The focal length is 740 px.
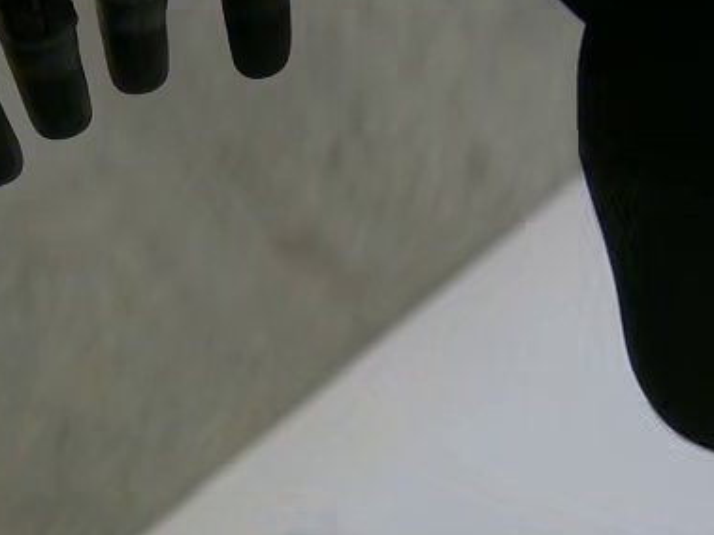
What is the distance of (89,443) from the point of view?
52.5 centimetres

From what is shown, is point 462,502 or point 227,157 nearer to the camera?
point 462,502

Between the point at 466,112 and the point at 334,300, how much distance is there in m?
0.211

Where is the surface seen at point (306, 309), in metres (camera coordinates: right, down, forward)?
(-0.042, 0.035, 0.608)

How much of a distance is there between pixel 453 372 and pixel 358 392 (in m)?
0.095

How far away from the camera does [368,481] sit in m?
0.410

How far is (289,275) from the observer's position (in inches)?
23.75

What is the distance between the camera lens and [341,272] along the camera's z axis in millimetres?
624

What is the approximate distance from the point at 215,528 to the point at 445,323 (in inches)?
9.20

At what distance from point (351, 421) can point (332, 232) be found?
17.8 cm

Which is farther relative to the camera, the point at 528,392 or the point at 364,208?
the point at 364,208

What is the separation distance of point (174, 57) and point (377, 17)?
18.1 centimetres

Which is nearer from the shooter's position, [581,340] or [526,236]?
[581,340]

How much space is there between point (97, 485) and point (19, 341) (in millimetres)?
121

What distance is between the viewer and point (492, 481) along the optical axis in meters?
0.346

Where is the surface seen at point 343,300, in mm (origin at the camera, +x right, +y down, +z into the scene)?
(-12, 28, 623)

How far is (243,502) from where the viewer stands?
1.596 feet

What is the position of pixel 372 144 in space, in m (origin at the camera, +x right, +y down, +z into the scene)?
(0.011, -0.103, 0.643)

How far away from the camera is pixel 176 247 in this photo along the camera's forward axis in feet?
1.849

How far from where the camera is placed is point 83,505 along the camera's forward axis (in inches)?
20.48

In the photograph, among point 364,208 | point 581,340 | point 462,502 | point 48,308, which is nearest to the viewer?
point 462,502

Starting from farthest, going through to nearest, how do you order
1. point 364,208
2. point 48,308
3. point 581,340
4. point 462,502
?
point 364,208 → point 48,308 → point 581,340 → point 462,502

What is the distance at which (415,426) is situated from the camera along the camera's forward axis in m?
0.441
